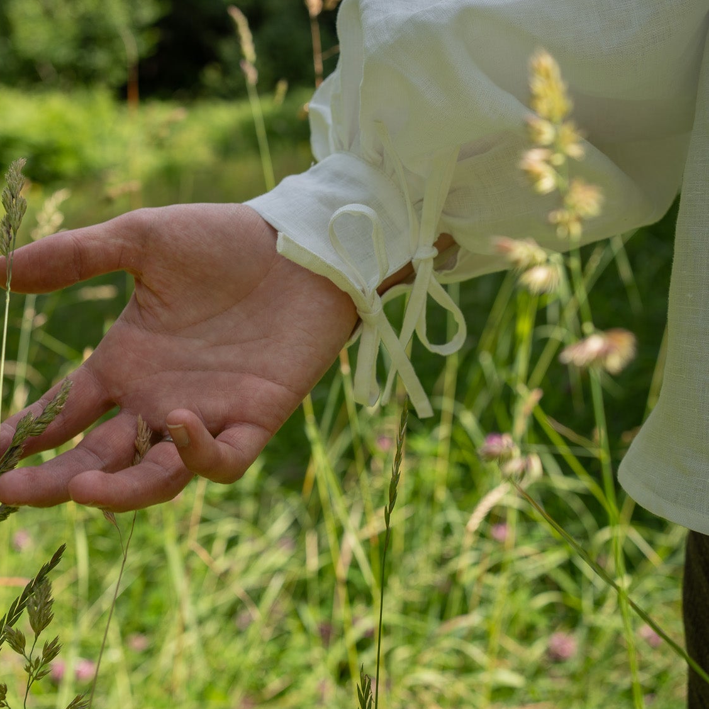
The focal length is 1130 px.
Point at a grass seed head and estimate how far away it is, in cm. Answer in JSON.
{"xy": [11, 206], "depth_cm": 51.7}
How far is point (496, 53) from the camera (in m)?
0.633
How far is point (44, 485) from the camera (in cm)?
60.4
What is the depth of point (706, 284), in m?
0.570
